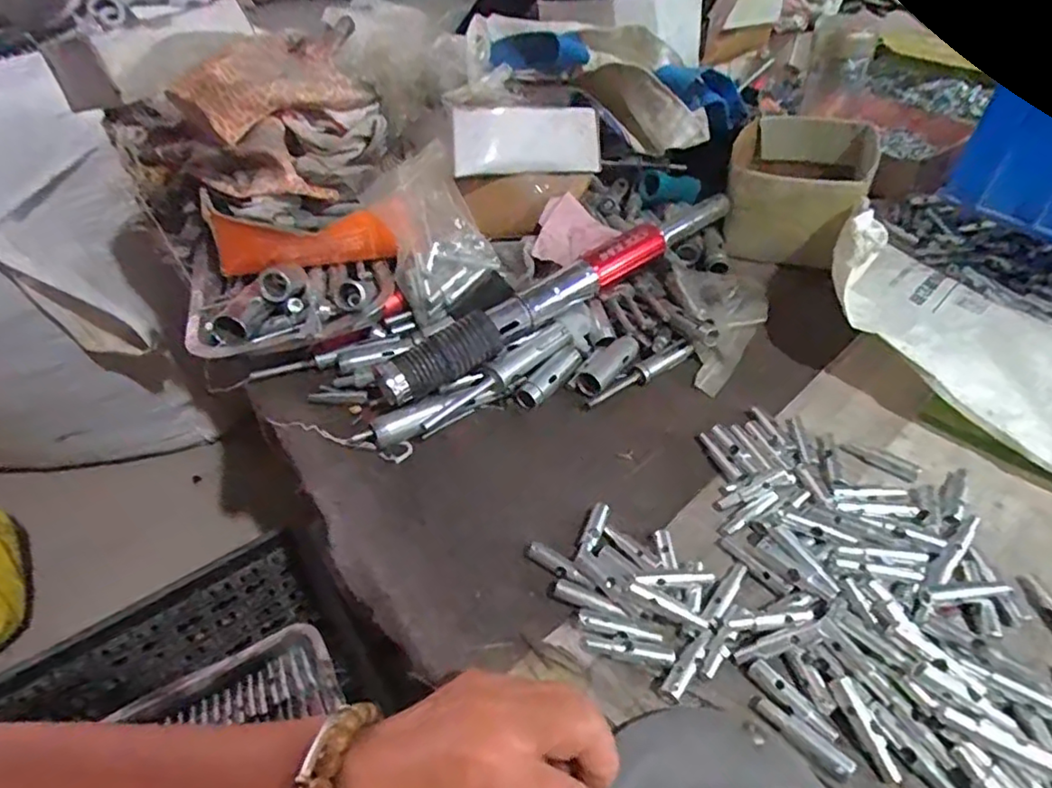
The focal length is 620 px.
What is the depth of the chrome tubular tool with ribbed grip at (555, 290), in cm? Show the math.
Endpoints: (381, 391), (729, 205)
Actual span ~ 35.4 cm
Span in the image = sqrt((729 - 381)**2 + (391 - 205)**2) = 395 px
Distance = focal length * actual span / span in the image = 620 * 35.4 / 395 = 55.6 cm
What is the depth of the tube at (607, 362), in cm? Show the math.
Endpoints: (632, 337), (580, 392)
Actual span ~ 6.6 cm
Span in the image = sqrt((632 - 580)**2 + (392 - 337)**2) = 76 px
Distance = focal length * actual span / span in the image = 620 * 6.6 / 76 = 53.8 cm
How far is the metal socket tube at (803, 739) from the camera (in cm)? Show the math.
Endpoints: (753, 698), (851, 775)
Actual span ~ 6.6 cm
Span in the image = sqrt((851 - 753)**2 + (775 - 698)**2) = 125 px
Distance = focal length * actual span / span in the image = 620 * 6.6 / 125 = 32.7 cm
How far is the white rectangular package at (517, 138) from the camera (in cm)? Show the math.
Endpoints: (452, 143), (599, 138)
Actual span ~ 14.3 cm
Span in the image = sqrt((599 - 452)**2 + (143 - 138)**2) = 147 px
Distance = focal length * actual span / span in the image = 620 * 14.3 / 147 = 60.3 cm
